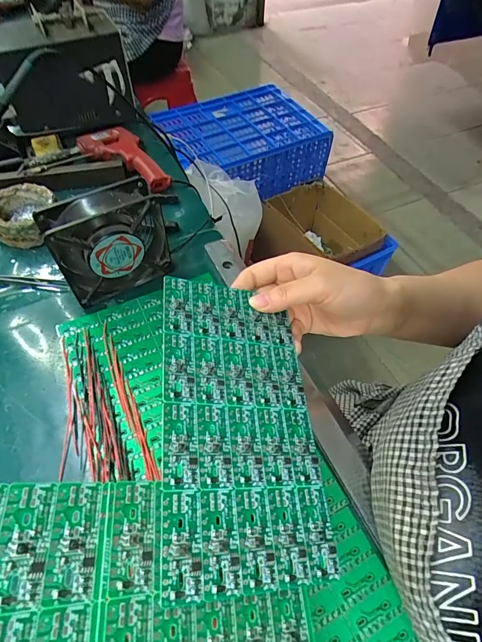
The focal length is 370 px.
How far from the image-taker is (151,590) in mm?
170

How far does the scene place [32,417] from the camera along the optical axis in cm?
36.8

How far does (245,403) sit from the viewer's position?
0.24m

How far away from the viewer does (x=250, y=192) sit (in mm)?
925

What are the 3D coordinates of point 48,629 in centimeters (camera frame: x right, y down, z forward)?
(-7.7, 12.4, 14.8)

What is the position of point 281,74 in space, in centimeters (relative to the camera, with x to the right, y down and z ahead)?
(24.4, -148.4, 222.7)

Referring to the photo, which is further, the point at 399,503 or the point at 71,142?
the point at 71,142

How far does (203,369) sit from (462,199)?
181.5cm

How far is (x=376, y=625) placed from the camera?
28.1 cm

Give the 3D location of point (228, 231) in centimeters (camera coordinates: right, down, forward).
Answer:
(-2.9, -21.8, 90.1)

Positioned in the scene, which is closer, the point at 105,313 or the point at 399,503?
the point at 399,503

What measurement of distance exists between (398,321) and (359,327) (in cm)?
3.8

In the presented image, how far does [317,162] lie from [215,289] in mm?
1179

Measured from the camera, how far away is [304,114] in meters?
1.27

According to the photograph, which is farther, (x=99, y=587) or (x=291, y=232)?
(x=291, y=232)

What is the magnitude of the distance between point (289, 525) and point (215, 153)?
111.7 centimetres

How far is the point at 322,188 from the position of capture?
4.212 ft

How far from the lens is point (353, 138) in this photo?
181.7cm

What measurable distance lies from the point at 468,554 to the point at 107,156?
63.2cm

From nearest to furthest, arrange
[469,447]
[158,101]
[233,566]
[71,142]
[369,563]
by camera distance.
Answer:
[233,566] < [469,447] < [369,563] < [71,142] < [158,101]

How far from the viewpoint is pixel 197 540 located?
0.18m

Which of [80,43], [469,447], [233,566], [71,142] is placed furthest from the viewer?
[71,142]

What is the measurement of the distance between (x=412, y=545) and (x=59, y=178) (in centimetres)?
60.6
